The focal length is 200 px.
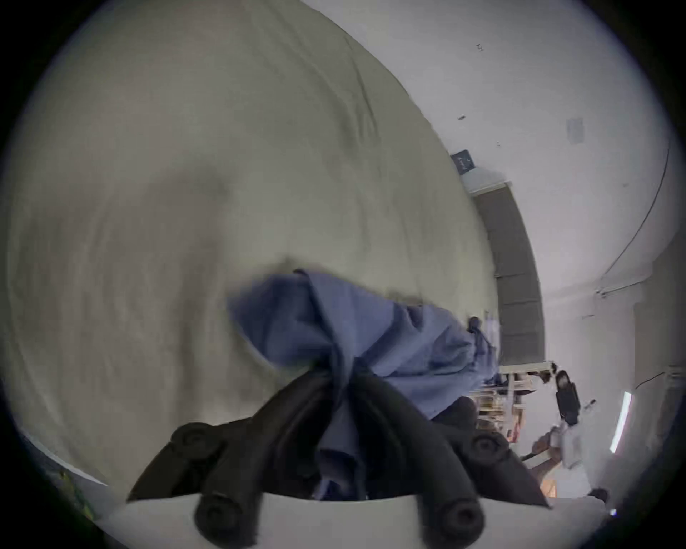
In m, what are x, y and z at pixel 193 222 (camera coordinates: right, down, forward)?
(-0.077, -0.027, 0.083)

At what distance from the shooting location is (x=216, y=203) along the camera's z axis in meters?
0.093

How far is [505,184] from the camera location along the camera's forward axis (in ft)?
3.299

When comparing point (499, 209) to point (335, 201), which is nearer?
point (335, 201)

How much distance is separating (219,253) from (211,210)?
0.024 meters

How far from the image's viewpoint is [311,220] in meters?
0.140

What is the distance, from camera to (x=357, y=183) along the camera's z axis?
19.0 cm

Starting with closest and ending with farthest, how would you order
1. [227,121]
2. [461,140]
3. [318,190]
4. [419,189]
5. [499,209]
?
[227,121], [318,190], [419,189], [461,140], [499,209]

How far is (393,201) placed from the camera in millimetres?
236

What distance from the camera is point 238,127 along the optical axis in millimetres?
102

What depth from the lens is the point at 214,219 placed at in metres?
0.092

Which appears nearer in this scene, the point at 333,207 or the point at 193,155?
the point at 193,155

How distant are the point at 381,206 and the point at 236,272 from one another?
17.0cm

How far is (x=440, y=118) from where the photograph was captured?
781 millimetres

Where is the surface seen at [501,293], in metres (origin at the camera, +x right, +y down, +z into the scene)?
(0.855, 0.098, 0.876)

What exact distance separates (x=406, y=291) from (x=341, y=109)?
0.232 metres

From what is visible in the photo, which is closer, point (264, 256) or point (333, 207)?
point (264, 256)

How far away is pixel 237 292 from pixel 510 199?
1.519 metres

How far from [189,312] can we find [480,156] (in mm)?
1473

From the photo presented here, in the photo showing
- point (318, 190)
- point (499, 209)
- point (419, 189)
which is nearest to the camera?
point (318, 190)

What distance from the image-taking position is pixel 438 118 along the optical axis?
0.781 metres

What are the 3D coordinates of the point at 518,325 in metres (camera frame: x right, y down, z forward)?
(0.903, 0.259, 0.765)

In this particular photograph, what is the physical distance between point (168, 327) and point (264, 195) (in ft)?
0.305
